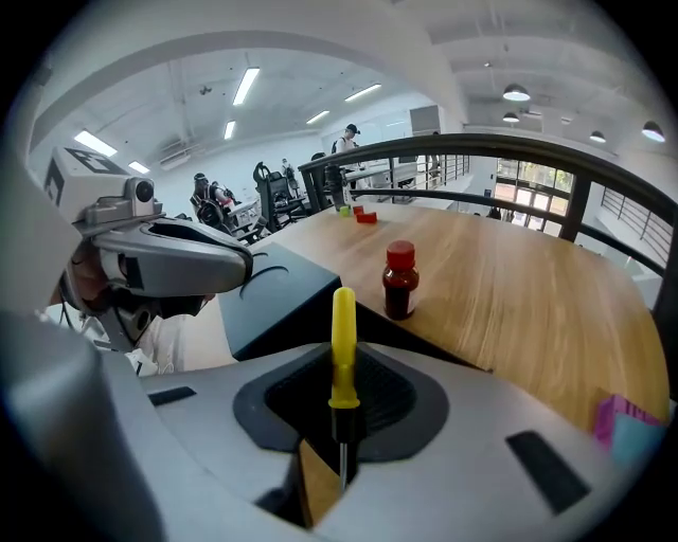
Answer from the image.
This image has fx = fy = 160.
[request] width of the red cap at column 400, row 251? (in centimetres) Answer in JSON.
[reply] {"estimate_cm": 2.9}
[request] Measure the straight-line distance from the screwdriver at column 344, row 401 to the red cap at column 400, row 251. (in centimetres) Answer in JSON.
[reply] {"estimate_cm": 14.0}
[request] What's the camera depth reading for the red cap at column 400, row 251? (in centimetres) Answer in JSON.
[reply] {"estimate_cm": 15.9}
[request] What distance separates the yellow handle from the camera? (in centimetres) Answer in JSON.
[reply] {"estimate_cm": 11.1}
